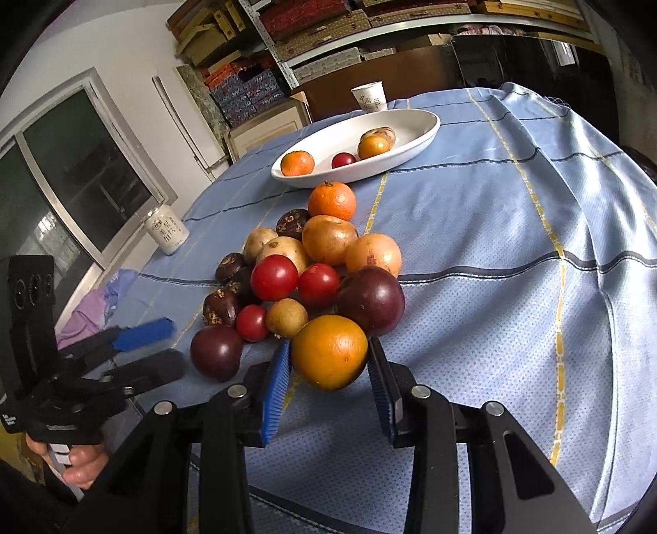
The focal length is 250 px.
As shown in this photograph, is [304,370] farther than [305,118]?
No

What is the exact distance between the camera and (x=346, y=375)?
0.352 feet

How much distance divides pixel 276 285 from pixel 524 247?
0.18 meters

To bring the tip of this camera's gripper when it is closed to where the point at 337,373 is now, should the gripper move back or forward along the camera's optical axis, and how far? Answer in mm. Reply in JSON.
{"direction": "back", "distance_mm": 23}

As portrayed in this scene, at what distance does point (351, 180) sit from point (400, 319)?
18.8cm

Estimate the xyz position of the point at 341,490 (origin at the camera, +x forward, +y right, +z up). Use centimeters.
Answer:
(8.4, 0.5, -9.4)

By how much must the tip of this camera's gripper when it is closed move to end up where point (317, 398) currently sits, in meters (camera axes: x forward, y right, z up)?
(0.001, -0.008, -0.029)

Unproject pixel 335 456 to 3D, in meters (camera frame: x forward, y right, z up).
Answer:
(0.098, 0.003, -0.082)

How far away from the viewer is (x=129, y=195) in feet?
3.51

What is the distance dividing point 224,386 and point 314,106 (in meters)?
1.49

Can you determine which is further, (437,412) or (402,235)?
(402,235)

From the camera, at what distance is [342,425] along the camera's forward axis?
0.11 m

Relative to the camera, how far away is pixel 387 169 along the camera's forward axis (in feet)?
0.85

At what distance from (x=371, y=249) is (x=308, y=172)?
21.6 cm

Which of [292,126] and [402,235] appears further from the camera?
[292,126]

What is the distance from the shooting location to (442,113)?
0.37 metres

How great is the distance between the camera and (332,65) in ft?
3.33

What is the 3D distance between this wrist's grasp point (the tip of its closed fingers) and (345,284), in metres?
0.04

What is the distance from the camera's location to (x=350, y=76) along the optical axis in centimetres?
101.3

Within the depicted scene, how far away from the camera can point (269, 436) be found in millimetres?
69

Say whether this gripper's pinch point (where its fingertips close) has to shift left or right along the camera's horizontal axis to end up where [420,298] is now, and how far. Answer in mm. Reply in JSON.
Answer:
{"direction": "right", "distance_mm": 55}

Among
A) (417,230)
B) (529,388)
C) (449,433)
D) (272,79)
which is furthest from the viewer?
(272,79)

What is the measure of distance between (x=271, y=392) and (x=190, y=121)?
5.935 ft

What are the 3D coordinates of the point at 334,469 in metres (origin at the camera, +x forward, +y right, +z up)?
(0.092, 0.002, -0.086)

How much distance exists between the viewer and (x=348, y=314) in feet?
0.43

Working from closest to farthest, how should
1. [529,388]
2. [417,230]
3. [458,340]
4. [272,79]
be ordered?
[529,388] < [458,340] < [417,230] < [272,79]

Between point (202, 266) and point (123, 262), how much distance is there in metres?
1.14
